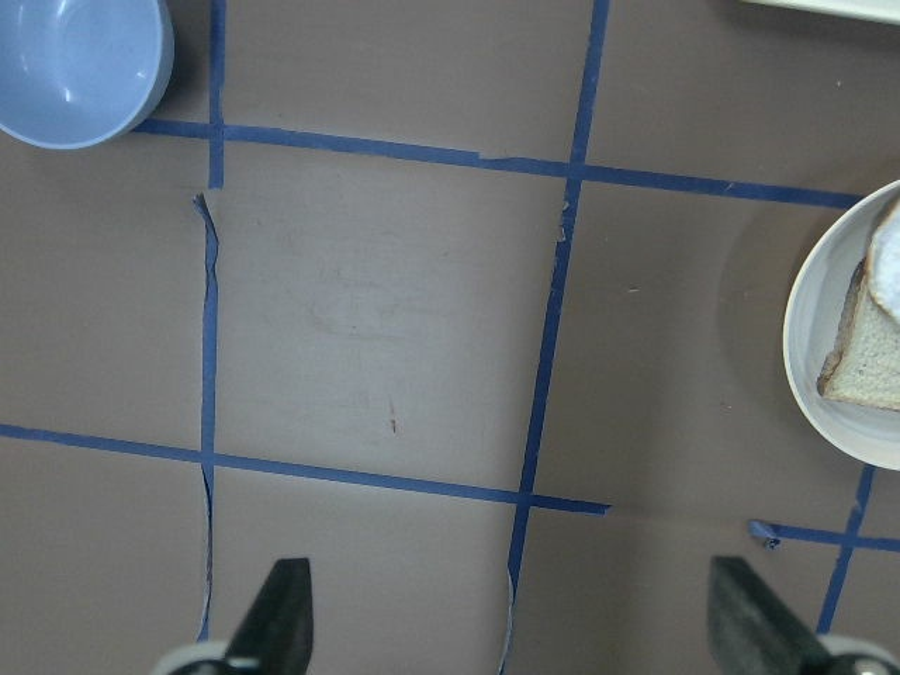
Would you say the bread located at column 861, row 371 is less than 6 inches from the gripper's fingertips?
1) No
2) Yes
1
